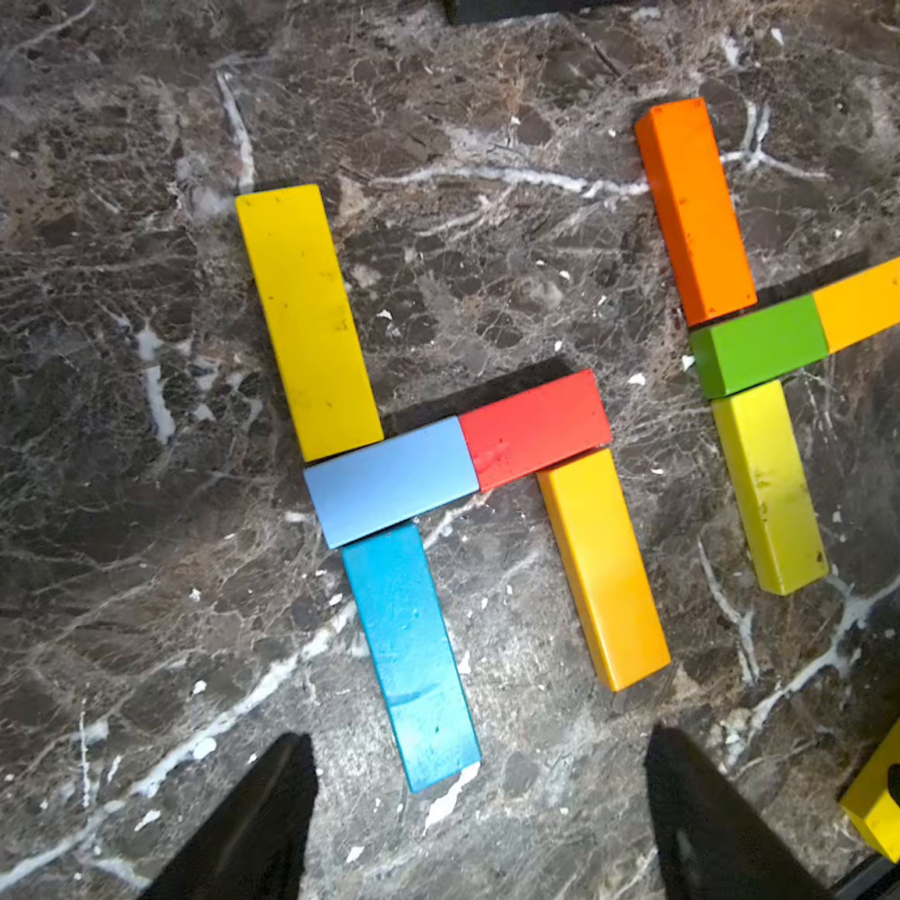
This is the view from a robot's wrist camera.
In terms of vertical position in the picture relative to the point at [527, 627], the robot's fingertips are further down.
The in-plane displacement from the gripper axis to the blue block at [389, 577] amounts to 31 mm left and 37 mm down.
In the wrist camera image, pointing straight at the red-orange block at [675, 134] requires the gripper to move up.
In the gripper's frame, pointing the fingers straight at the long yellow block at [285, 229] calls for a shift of 66 mm left and 71 mm up.
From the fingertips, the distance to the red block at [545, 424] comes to 133 mm.
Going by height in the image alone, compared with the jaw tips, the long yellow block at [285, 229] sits higher.
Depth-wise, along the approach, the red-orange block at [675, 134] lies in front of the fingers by 201 mm.
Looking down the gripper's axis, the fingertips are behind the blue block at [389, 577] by 92 mm.
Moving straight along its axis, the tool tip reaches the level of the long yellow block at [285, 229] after 138 mm.
